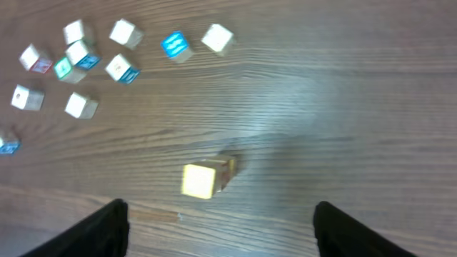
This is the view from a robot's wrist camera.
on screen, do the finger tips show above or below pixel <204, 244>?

above

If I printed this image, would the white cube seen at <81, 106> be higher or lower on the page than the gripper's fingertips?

higher

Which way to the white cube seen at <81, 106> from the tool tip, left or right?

left

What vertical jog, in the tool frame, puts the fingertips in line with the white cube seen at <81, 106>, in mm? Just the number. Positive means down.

53

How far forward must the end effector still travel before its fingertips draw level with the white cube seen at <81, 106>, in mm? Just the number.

279

